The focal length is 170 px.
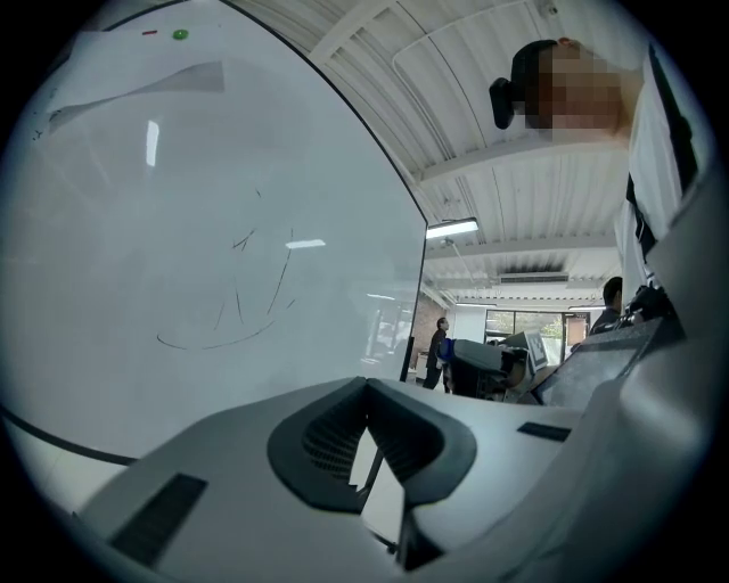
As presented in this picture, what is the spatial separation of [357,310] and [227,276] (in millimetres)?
310

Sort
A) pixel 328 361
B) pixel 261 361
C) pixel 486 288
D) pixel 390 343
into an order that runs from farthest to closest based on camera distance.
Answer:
pixel 486 288, pixel 390 343, pixel 328 361, pixel 261 361

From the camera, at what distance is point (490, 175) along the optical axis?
1.519m

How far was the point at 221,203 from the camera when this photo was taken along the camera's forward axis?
0.637 ft

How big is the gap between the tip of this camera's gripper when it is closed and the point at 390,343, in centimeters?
51.7

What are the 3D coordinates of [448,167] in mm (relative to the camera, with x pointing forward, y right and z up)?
(1524, 909, 1308)

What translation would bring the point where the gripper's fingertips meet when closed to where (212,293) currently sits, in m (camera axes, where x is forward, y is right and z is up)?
(0.087, -0.224, 0.046)

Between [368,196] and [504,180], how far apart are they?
2.182 m

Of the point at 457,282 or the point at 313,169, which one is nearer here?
the point at 313,169

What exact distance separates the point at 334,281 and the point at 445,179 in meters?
1.987

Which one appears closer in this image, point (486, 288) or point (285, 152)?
point (285, 152)

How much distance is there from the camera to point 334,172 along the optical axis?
14.26 inches

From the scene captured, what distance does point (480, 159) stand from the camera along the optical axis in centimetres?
127.4

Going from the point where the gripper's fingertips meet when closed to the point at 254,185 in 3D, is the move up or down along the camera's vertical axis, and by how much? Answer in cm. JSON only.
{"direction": "up", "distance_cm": 22.5}

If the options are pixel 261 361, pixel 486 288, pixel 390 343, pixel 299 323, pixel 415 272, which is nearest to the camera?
pixel 261 361

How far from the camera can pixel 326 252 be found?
36.1cm

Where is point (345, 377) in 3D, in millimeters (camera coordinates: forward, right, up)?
(425, -50, -238)

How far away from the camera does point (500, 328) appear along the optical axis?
4.739m

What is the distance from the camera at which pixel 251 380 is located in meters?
0.239

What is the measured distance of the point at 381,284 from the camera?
536 mm

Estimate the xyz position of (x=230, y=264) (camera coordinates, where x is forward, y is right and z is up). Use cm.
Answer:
(21.6, -19.9, 3.5)

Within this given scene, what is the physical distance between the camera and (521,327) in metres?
4.419

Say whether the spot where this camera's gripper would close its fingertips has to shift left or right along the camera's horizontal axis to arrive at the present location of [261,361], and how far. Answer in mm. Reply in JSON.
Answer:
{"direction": "left", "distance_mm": 185}

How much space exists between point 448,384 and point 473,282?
15.252 ft

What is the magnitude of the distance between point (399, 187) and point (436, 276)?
4195mm

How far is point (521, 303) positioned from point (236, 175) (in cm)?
646.2
